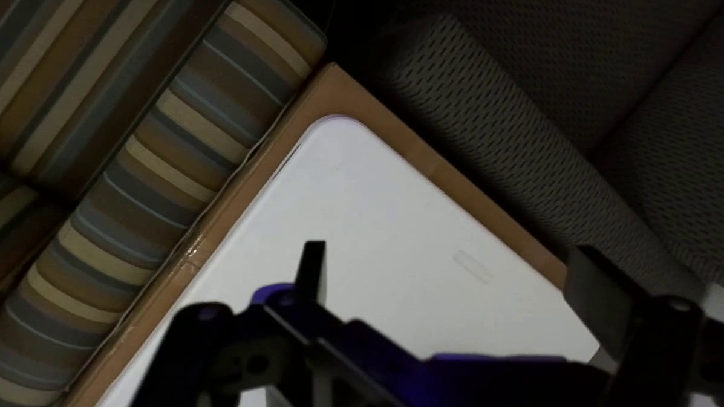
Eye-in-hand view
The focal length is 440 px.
How far from pixel <55, 347> is the white table at pixel <368, 206>? Round it. -> It's about 42 cm.
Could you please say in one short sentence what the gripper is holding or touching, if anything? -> The gripper doesn't appear to be holding anything.
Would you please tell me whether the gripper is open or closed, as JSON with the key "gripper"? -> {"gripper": "open"}
please estimate depth for pixel <418, 76>
Round it. -> Around 61 cm.
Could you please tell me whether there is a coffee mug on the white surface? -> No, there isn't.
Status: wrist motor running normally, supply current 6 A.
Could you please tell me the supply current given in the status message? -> 6 A
Is pixel <475, 158> further back in the scene than pixel <55, 347>? Answer yes or no. -> yes
